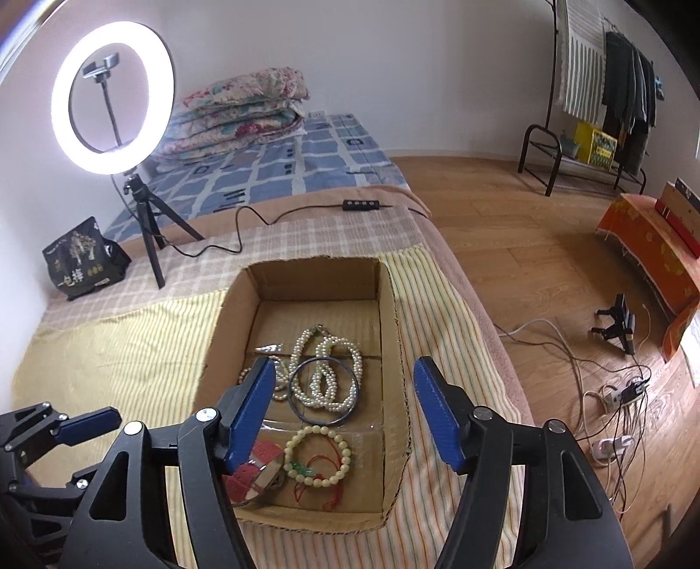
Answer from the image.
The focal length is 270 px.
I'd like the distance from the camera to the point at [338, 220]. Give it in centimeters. About 47 centimeters.
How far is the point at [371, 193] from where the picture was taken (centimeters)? About 54 centimeters.
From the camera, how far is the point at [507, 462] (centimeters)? About 5 centimeters.
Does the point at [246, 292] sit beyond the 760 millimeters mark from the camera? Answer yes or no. No.
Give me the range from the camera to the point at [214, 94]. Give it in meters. About 0.75 meters.
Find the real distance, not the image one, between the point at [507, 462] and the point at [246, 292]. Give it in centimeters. About 31 centimeters.
